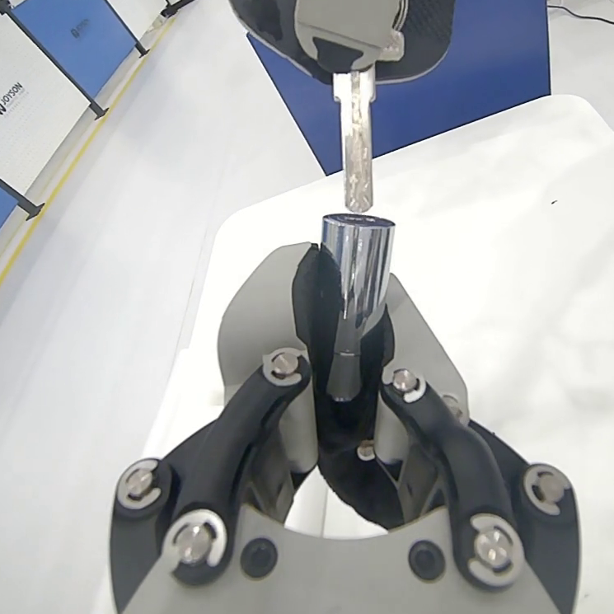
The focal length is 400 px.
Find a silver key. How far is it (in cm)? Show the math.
Pixel: (355, 88)
Edges: (353, 72), (353, 212)
Size in the image = 212 - 72 = 140 px
Physical size ~ 3.4 cm
Depth = focal length * physical size / size in the image = 400 * 3.4 / 140 = 9.7 cm
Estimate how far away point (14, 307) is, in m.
2.195
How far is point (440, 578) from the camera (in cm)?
5.7
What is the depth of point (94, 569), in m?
1.071
